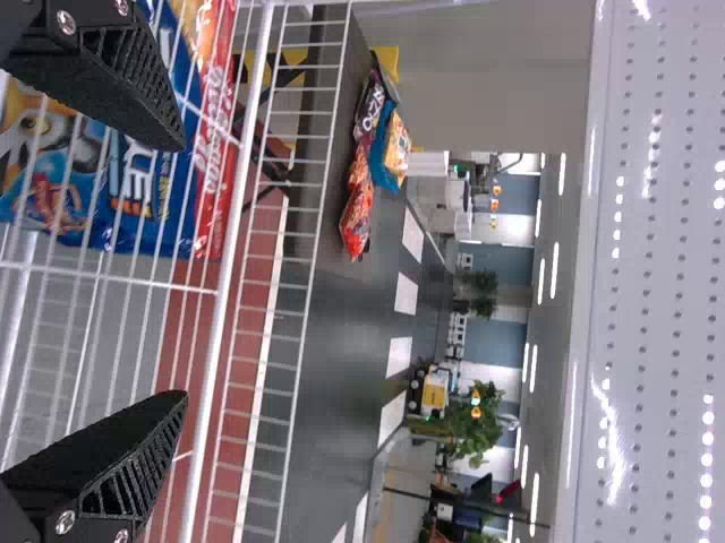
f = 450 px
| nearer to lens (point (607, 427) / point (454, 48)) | Point (607, 427) |
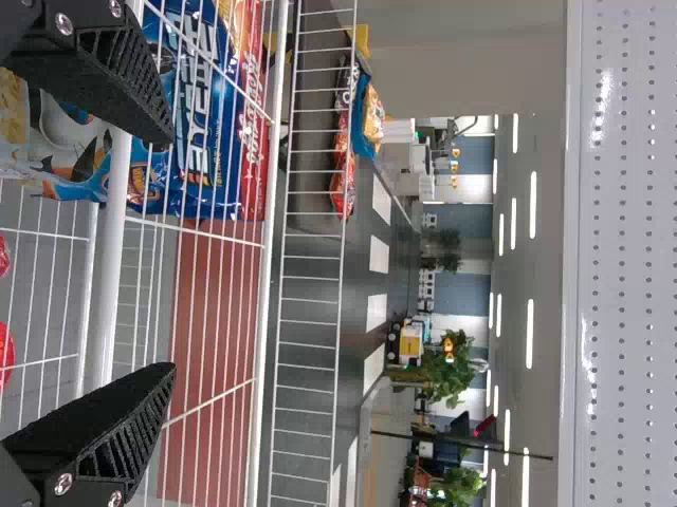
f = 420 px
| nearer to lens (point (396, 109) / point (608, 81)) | Point (608, 81) |
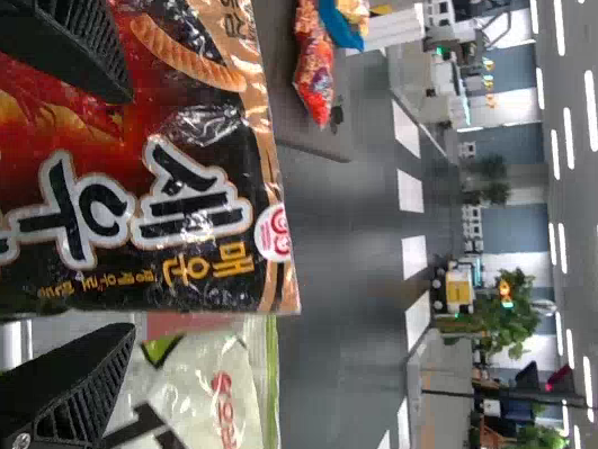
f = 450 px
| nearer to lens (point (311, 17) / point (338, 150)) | Point (311, 17) |
